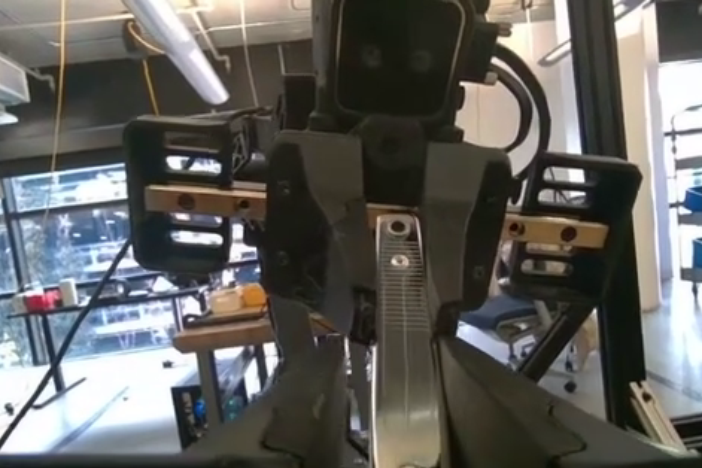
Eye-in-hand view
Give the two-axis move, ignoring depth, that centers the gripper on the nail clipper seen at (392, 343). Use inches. 0.1 in to the left, 0.2 in up
